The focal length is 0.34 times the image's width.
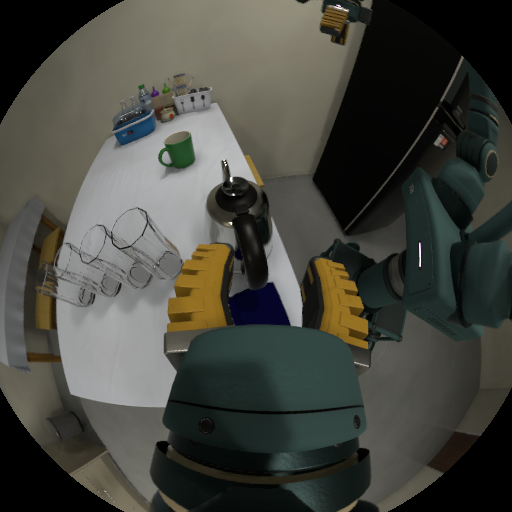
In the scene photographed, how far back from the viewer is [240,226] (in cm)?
20.3

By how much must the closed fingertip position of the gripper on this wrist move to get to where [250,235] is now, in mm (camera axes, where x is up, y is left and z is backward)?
(38, 16, -83)

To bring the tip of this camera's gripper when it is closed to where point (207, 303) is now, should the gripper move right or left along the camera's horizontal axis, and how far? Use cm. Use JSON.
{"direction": "left", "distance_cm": 3.0}

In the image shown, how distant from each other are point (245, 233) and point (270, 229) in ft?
0.28

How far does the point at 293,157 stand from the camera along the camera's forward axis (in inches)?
50.59

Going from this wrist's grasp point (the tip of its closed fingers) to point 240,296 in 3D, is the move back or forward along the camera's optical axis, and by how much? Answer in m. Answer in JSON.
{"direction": "forward", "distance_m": 0.187}

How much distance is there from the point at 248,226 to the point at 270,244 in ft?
0.37

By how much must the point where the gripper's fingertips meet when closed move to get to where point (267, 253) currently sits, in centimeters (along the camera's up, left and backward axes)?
(1.9, -1.2, -20.3)

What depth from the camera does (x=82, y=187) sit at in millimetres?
424

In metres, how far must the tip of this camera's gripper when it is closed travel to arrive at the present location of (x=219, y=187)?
0.17

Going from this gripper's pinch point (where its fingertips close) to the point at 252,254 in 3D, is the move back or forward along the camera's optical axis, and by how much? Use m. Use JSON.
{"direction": "forward", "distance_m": 0.082}

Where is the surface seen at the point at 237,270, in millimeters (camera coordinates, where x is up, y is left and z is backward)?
(-27, 34, -316)

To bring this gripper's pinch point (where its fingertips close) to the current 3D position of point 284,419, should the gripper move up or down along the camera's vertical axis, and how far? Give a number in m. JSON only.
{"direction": "down", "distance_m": 0.018}

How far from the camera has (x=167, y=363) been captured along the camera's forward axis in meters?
0.25

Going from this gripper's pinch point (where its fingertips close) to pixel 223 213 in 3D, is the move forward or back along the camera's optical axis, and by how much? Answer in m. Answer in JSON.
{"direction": "forward", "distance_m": 0.099}

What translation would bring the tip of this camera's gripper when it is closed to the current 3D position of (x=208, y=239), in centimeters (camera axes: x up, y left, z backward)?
(4.1, 8.6, -15.4)

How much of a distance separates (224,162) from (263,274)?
0.20 meters

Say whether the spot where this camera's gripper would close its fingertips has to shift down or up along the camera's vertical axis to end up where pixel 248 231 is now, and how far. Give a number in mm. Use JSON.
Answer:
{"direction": "up", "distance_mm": 43}

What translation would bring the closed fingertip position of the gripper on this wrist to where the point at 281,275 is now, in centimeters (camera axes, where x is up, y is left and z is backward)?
(-2.4, -4.1, -21.8)

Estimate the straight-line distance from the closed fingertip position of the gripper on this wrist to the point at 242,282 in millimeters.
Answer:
215
